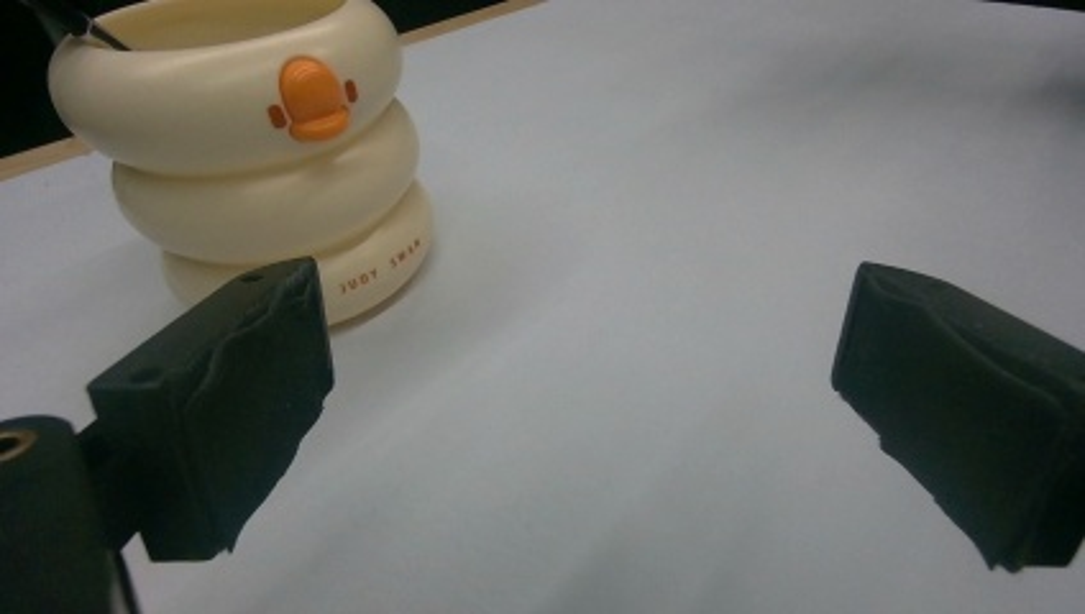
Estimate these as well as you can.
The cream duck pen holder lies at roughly 6.0 inches from the camera.
